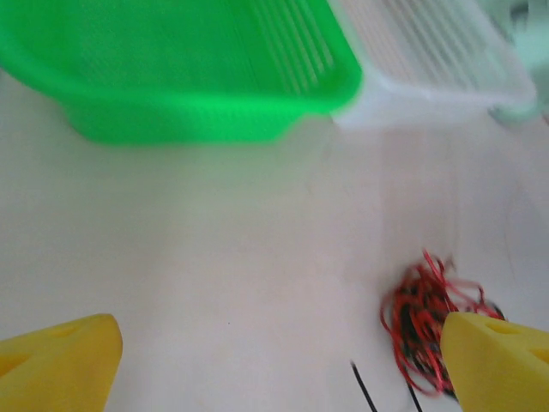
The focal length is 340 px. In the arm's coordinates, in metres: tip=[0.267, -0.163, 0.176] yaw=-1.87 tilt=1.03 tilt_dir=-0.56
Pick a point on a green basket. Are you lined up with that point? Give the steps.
Green basket: at (141, 72)
Going straight down, the gripper lands at: (186, 373)
Error right in the picture: about -0.075 m
Error up in the picture: about 0.251 m
Picture right, in the arm's axes = (cos(yaw), sin(yaw)) = (cos(-1.87), sin(-1.87)) = (-0.295, -0.956)
Picture up, in the arm's axes = (-sin(yaw), cos(yaw)) = (0.956, -0.295)
Move = error right * picture right + error up * picture up = -0.075 * (-0.295, -0.956) + 0.251 * (0.956, -0.295) = (0.262, -0.002) m
Target = tip + move = (0.267, -0.163) + (0.262, -0.002) = (0.529, -0.165) m
Length of the move = sqrt(0.262^2 + (-0.002)^2) = 0.262 m
Lined up (within 0.02 m)? 0.262 >= 0.02, so no
